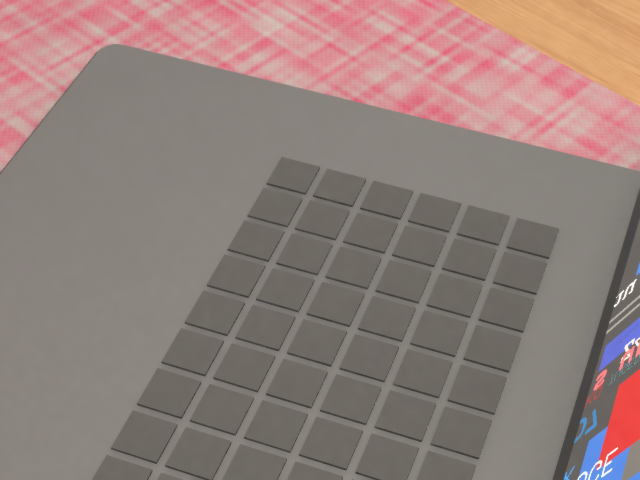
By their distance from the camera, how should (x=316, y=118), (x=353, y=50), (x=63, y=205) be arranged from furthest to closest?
(x=353, y=50)
(x=316, y=118)
(x=63, y=205)

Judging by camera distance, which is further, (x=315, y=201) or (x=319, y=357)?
(x=315, y=201)

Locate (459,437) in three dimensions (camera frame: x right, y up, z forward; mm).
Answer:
(45, -64, 438)

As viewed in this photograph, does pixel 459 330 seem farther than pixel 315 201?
No

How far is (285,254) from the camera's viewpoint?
1.625 feet

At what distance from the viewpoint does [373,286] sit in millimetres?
486

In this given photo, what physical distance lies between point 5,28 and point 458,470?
1.012 ft

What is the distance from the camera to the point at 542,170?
53.0 centimetres

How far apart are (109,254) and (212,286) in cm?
4.2

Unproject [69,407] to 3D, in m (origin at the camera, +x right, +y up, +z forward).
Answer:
(-0.082, -0.055, 0.446)

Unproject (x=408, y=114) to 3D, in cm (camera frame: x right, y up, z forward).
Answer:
(3.6, 5.1, 55.3)

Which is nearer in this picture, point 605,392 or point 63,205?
point 605,392

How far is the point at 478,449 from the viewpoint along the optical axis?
435 millimetres

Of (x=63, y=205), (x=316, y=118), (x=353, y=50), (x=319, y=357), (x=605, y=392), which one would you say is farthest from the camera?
(x=353, y=50)

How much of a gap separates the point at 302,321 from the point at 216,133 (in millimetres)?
106

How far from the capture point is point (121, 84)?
56.4 centimetres

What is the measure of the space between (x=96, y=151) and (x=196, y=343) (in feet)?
0.36

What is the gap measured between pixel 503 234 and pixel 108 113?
0.551ft

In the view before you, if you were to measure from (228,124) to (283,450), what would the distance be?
0.16 metres

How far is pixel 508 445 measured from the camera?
1.436 ft

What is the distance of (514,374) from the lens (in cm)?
45.8

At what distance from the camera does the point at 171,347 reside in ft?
1.52

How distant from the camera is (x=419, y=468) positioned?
43.1 cm
